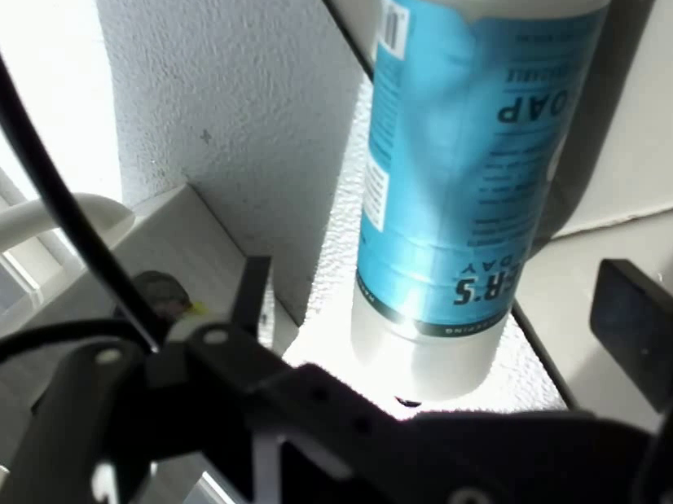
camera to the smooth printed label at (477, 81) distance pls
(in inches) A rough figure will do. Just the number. 6
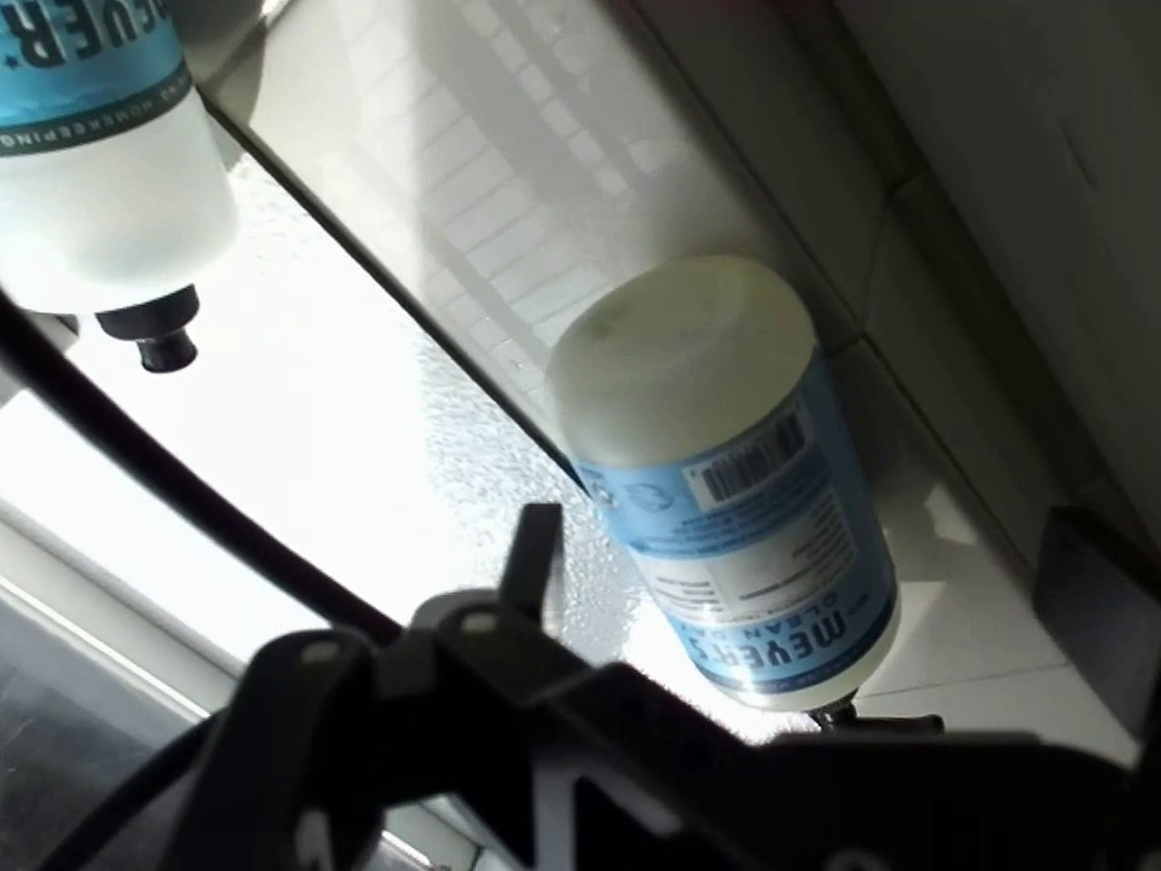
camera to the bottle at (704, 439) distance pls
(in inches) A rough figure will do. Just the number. 7
